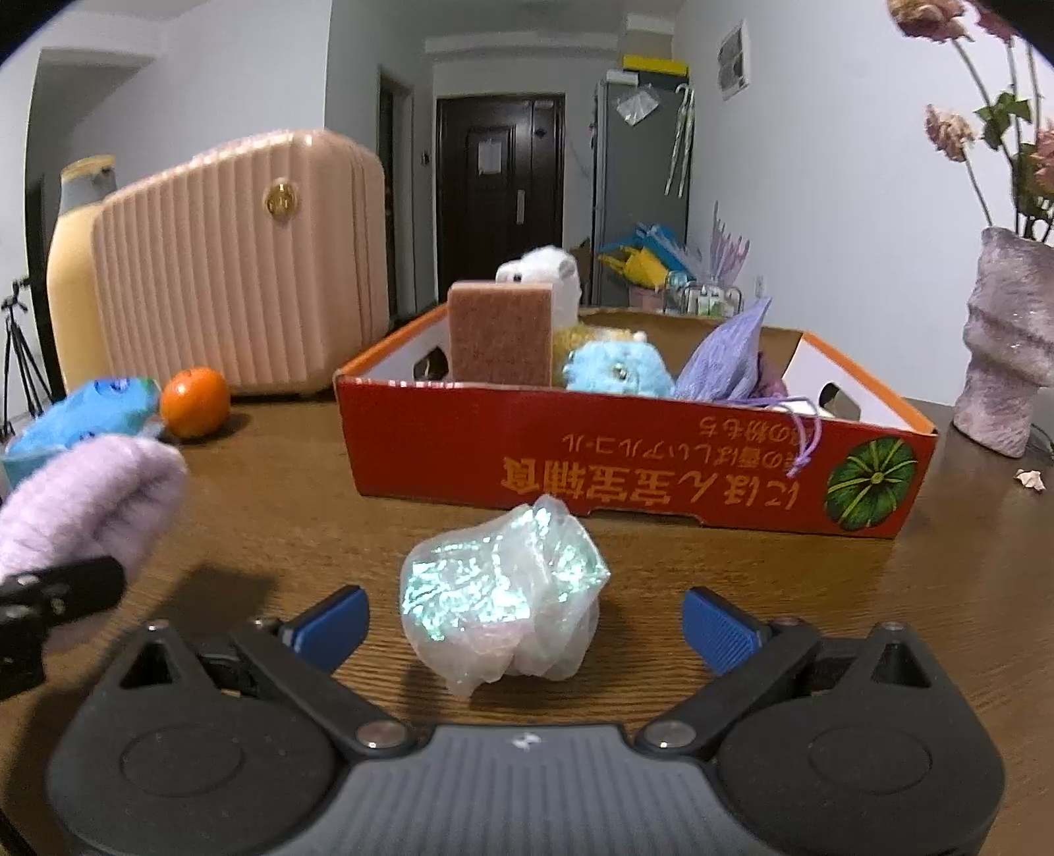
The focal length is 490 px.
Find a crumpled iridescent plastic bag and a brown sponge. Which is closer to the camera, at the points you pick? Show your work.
Crumpled iridescent plastic bag: pixel (504, 596), depth ≈ 13.6 cm
Brown sponge: pixel (501, 343), depth ≈ 32.2 cm
Depths: 13.6 < 32.2
Answer: crumpled iridescent plastic bag
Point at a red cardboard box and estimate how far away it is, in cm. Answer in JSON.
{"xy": [633, 465], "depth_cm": 23.1}
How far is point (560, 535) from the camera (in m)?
0.15
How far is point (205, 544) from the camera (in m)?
0.22
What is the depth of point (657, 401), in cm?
21.0
